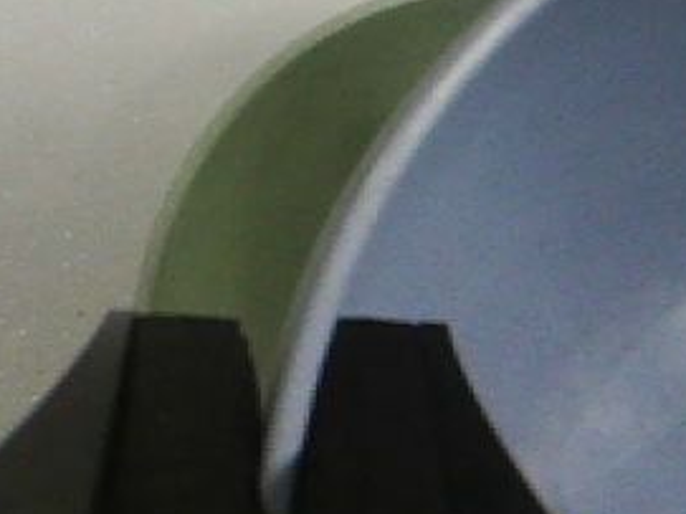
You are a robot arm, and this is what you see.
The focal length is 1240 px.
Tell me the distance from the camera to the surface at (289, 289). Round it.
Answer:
About 23 cm.
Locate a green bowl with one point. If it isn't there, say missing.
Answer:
(289, 173)
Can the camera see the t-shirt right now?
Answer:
Nope.
